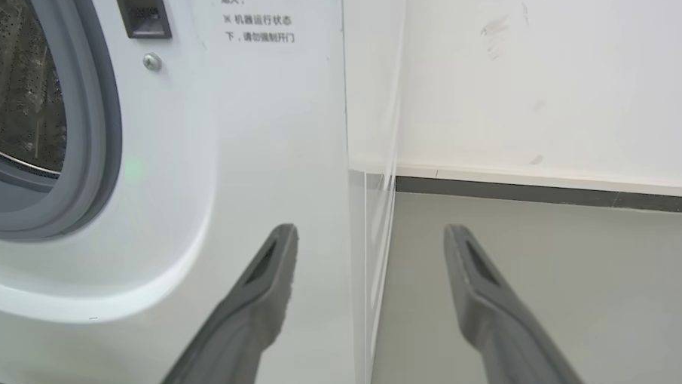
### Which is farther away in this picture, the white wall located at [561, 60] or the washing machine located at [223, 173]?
white wall

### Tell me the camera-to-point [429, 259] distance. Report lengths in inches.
27.7

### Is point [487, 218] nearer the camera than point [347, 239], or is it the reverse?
point [347, 239]

